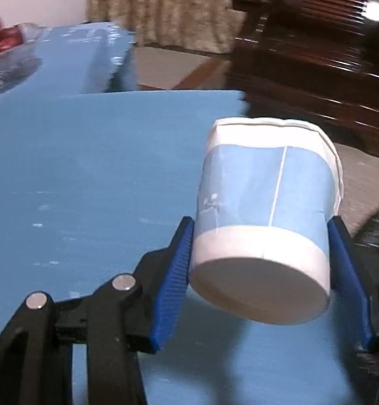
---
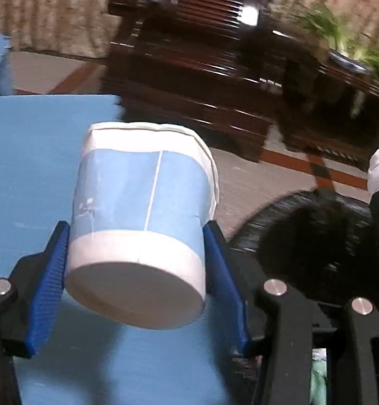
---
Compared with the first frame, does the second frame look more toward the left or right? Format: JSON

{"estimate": "right"}

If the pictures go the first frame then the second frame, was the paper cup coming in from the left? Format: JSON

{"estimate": "no"}

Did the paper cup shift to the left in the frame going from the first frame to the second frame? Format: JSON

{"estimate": "yes"}

